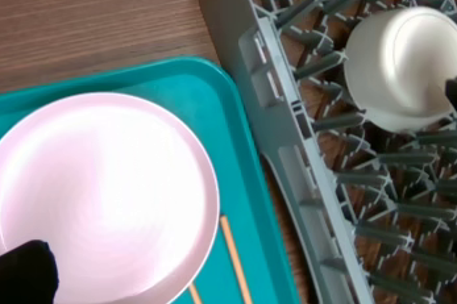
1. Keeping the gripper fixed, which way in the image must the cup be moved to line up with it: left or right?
left
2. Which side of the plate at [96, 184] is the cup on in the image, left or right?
right
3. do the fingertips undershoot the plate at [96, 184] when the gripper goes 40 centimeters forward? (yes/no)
No.
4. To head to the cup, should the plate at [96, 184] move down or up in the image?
up
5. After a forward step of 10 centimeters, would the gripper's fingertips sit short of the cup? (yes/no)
Yes.
